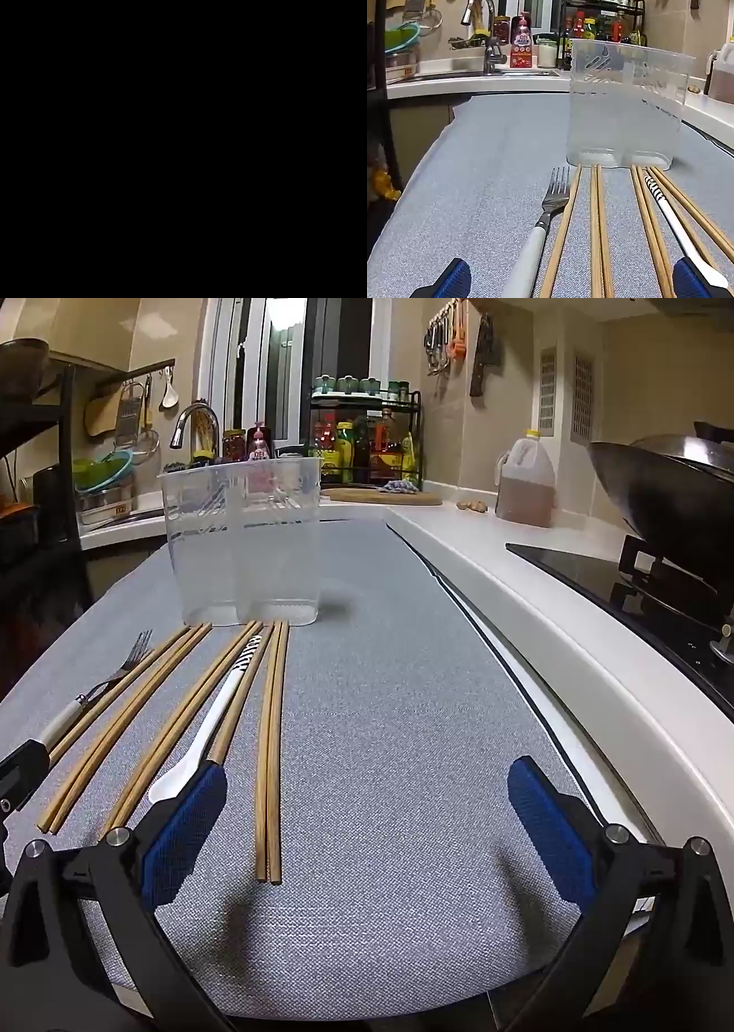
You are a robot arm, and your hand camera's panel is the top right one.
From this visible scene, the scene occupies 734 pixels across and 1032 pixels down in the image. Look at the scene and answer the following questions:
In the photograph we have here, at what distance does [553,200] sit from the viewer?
248 millimetres

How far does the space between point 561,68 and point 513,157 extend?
946 mm

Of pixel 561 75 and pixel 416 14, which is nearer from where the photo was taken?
pixel 561 75

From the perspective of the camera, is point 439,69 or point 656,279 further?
point 439,69

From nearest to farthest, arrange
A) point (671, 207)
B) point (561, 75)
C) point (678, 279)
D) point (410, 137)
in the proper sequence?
point (678, 279) < point (671, 207) < point (410, 137) < point (561, 75)

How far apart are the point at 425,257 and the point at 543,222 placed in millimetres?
97

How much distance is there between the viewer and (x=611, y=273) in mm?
164

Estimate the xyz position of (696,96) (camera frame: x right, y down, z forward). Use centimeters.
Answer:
(48.5, -19.3, 78.8)

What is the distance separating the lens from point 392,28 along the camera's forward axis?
112.9 cm

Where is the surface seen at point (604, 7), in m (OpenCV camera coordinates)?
(0.248, -0.701, 1.154)

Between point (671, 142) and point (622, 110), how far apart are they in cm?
8.3

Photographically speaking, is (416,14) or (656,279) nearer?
(656,279)

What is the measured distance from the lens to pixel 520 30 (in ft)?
3.922

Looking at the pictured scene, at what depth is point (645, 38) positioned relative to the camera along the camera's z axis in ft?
3.834

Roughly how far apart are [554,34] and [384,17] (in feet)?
2.871

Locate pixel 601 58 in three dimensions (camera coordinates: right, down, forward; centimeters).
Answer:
(5.5, -10.2, 28.2)

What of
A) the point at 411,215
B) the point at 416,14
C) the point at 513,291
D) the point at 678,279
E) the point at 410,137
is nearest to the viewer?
the point at 678,279

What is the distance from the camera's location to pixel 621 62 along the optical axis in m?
0.283

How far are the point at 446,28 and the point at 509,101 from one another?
83.6 cm

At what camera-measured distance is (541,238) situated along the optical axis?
0.189m

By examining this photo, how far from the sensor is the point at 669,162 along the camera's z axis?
33.2 cm

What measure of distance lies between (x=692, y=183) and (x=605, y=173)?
112 millimetres

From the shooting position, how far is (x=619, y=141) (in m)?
0.321
